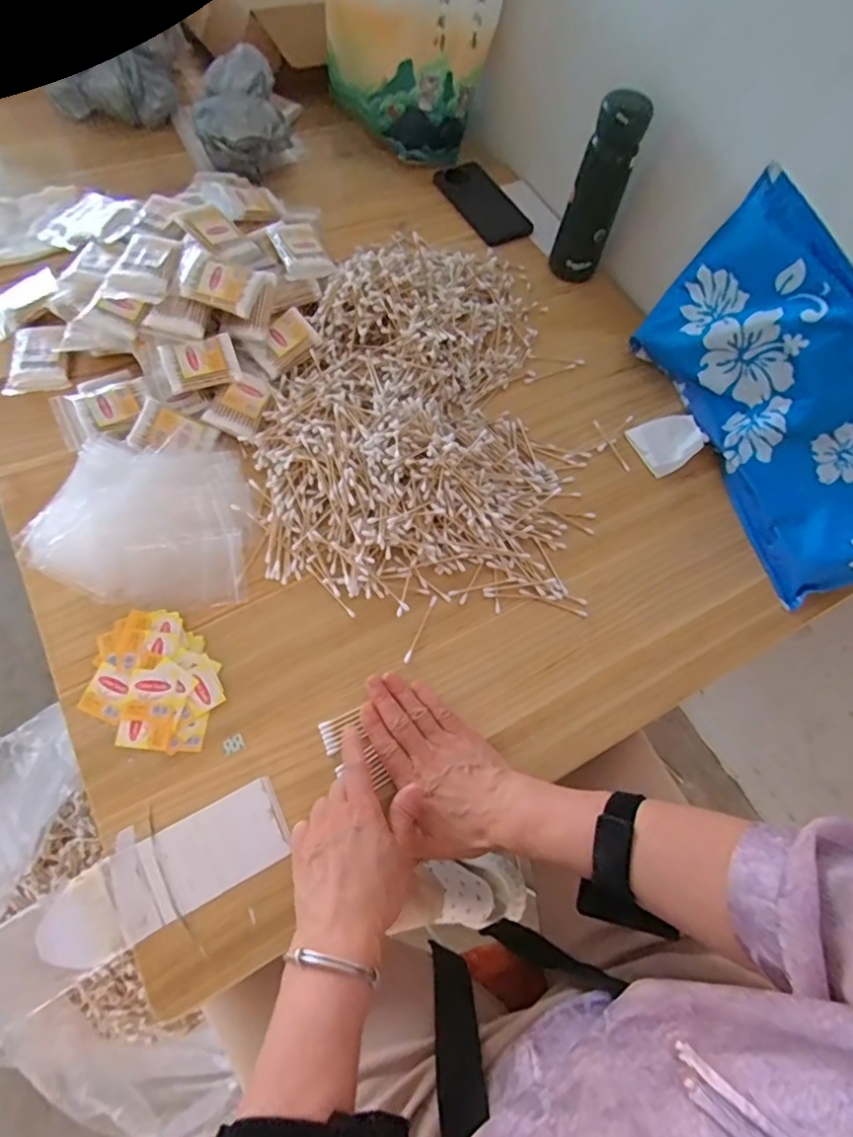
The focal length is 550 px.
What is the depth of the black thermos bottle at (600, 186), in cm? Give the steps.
Edges: (634, 89), (567, 282)
True span parallel to the image plane ≈ 22.9 cm
Span in the image = √((634 - 567)² + (282 - 89)²) = 204 px
Depth = focal length · true span / span in the image = 550 · 22.9 / 204 = 61.7 cm
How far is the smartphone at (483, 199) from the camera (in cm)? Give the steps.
Edges: (449, 167), (516, 240)
True span parallel to the image plane ≈ 13.4 cm
Span in the image = √((516 - 449)² + (240 - 167)²) = 99 px
Depth = focal length · true span / span in the image = 550 · 13.4 / 99 = 74.4 cm
